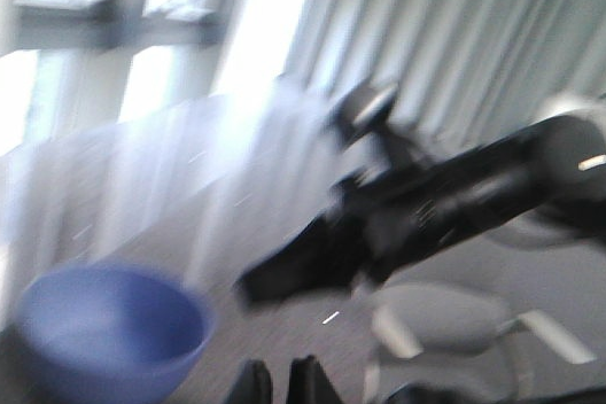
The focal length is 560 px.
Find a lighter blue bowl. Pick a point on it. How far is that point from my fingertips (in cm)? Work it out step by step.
Where the fingertips would meet: pixel (278, 400), depth ≈ 11.6 cm
Lighter blue bowl: pixel (115, 334), depth ≈ 49.9 cm
Forward = object depth − fingertip depth = 49.9 − 11.6 = 38.3 cm
Right of the fingertips ≈ -14.5 cm
Down from the fingertips ≈ 5.0 cm
Straight-line distance = √(forward² + right² + down²) = √(38.3² + (-14.5)² + 5.0²) = 41.3 cm
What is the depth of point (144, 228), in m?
0.758
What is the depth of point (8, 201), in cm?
70.7
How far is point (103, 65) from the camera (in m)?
1.722
